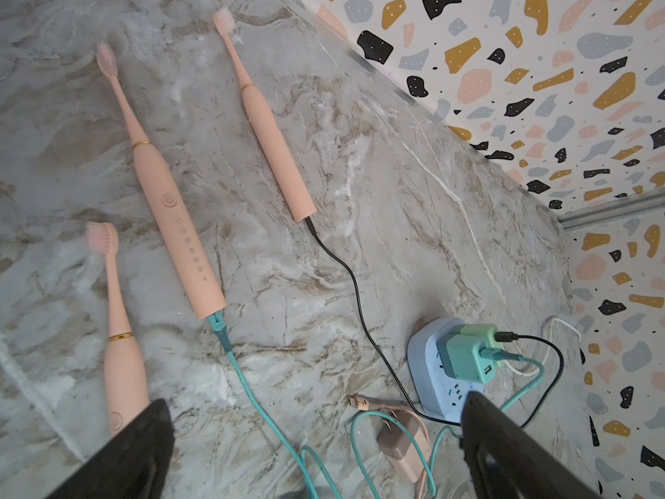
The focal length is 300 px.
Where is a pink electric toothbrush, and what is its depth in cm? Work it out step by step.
Location: (208, 301)
Opposite edges: (98, 44), (213, 313)
Size in the image = √((213 − 98)² + (313 − 44)²) = 293 px
True size ≈ 21.1 cm
Depth = focal length × true size / size in the image = 300 × 21.1 / 293 = 21.6 cm
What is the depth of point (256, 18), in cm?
34.6
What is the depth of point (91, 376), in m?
0.203
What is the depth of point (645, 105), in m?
0.477
